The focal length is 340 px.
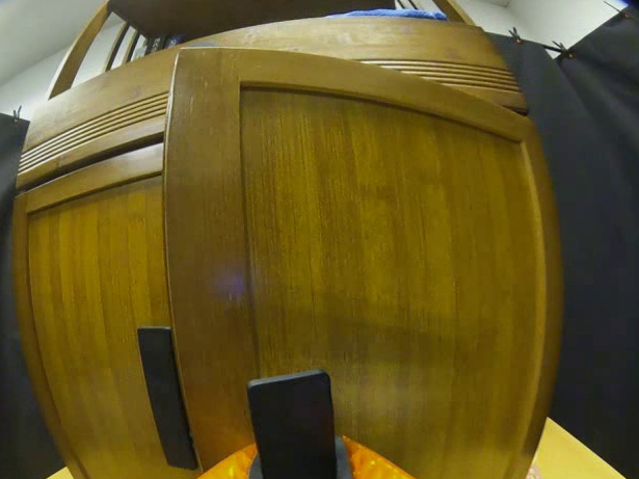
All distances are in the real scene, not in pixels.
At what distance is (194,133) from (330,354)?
0.445 ft

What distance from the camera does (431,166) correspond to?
0.597ft

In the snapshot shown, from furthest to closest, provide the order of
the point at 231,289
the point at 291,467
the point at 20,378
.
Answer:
the point at 20,378 > the point at 231,289 > the point at 291,467

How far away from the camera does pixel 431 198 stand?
0.179 meters

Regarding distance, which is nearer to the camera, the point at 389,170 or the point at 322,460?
the point at 322,460

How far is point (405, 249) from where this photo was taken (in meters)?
0.170

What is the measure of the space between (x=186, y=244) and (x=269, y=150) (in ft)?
0.215

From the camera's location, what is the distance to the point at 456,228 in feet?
0.597

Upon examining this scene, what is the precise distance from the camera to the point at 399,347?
16.3 cm

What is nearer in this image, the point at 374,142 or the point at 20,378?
the point at 374,142

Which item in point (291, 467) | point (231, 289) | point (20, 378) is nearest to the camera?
point (291, 467)

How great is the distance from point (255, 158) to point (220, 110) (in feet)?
0.108

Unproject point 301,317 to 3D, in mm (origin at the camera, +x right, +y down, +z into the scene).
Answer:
(-8, 41, 149)

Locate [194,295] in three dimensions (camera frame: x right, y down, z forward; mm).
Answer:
(-51, 25, 126)

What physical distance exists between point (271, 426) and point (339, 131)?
160 millimetres

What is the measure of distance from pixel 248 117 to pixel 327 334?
5.01 inches

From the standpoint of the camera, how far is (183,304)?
12.3 cm

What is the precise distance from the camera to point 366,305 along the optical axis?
16.0 cm

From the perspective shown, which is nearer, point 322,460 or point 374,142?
point 322,460

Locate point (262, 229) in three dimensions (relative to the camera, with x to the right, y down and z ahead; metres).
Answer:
(-0.026, -0.006, 0.148)

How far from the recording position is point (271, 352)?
0.461ft

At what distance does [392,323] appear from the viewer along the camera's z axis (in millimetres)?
163

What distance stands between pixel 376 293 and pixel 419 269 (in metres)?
0.029
